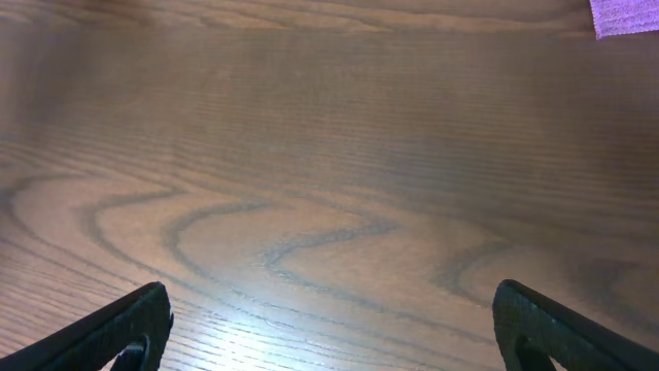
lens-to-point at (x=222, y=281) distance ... 0.275 meters
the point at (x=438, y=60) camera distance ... 0.290 meters
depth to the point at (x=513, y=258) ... 0.238 meters
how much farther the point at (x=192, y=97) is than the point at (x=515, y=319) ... 0.250 meters
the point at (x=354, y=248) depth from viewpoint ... 0.261 meters
